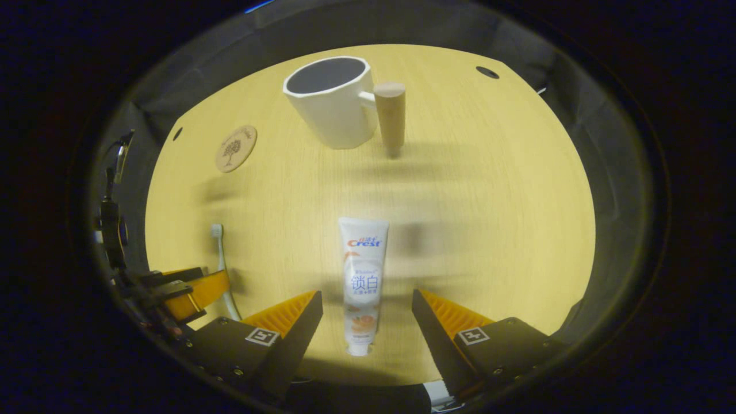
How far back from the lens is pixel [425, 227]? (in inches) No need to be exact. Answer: 7 in
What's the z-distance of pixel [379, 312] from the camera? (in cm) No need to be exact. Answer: 17 cm
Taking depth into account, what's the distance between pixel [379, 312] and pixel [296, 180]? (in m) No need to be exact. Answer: 0.19 m
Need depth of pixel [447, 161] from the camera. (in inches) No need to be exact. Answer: 7 in
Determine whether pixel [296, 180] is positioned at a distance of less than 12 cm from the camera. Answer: no
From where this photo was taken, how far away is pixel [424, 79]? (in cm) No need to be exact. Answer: 22 cm
